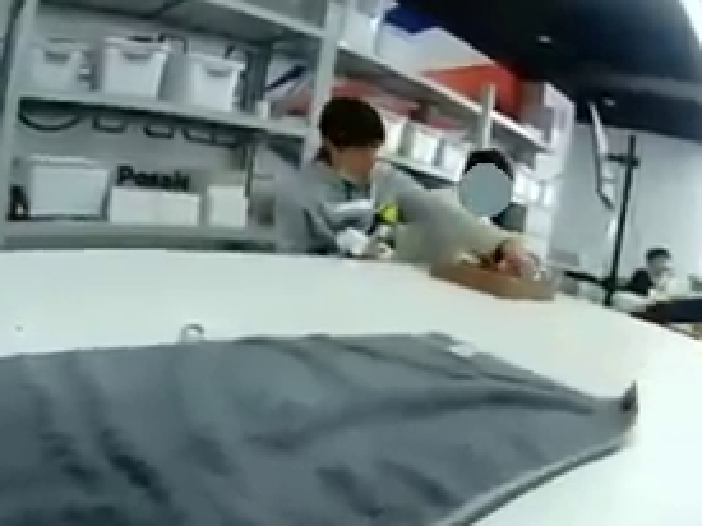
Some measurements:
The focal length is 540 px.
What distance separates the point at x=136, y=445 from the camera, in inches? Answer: about 10.9 inches
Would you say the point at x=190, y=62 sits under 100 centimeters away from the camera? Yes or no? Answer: no
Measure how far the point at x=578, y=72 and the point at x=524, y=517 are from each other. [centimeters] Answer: about 533.2 centimeters
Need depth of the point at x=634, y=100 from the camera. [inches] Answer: about 196.8 inches
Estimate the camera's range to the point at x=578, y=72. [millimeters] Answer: about 4729 millimeters
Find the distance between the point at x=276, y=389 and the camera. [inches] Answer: about 16.2 inches
